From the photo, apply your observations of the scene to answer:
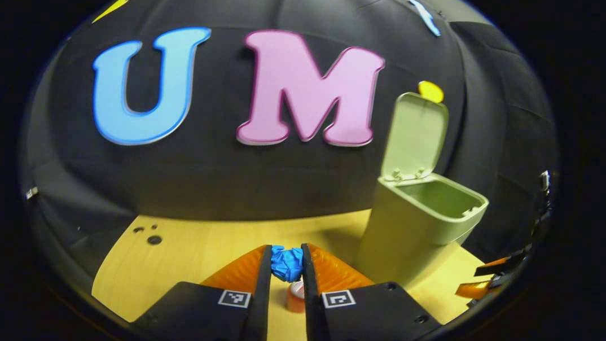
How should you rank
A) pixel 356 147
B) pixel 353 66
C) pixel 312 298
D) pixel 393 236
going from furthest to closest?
pixel 356 147, pixel 353 66, pixel 393 236, pixel 312 298

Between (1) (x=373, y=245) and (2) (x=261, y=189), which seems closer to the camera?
(1) (x=373, y=245)

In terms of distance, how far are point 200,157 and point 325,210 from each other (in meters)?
0.413

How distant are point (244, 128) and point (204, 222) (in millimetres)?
413

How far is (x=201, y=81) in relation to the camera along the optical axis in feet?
1.002

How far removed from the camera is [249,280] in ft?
0.263

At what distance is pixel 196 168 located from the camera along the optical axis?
15.56 inches

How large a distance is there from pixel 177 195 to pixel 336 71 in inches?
22.06

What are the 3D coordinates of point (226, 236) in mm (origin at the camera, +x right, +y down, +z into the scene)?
(-235, 238, 498)

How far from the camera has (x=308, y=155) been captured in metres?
0.453

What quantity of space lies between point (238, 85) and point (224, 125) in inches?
4.26

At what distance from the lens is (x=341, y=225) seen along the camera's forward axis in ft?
2.037

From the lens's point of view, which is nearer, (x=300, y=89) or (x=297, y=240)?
(x=300, y=89)

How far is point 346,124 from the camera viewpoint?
42.6cm

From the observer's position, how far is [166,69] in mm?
255

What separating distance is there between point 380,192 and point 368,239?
5.06 inches

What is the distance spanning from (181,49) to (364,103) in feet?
1.529

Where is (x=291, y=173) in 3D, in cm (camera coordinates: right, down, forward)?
(-3.0, 0.9, 46.8)

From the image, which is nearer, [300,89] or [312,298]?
[312,298]

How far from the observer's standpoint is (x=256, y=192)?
48.1 centimetres

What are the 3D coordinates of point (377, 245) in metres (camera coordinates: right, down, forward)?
(0.150, 0.167, 0.306)

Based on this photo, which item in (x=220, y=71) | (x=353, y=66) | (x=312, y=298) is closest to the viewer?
(x=312, y=298)

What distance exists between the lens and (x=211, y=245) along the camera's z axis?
1.458 ft
